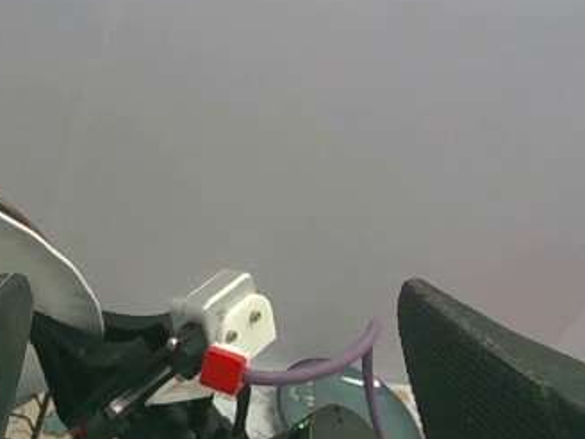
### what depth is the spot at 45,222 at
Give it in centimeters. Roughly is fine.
82 cm

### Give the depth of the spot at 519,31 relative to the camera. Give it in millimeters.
818 mm

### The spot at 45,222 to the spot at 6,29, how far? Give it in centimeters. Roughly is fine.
24 cm

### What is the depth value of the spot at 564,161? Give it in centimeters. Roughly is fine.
95 cm

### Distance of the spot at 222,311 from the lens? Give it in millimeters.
338 mm

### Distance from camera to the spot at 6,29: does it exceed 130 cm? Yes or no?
no

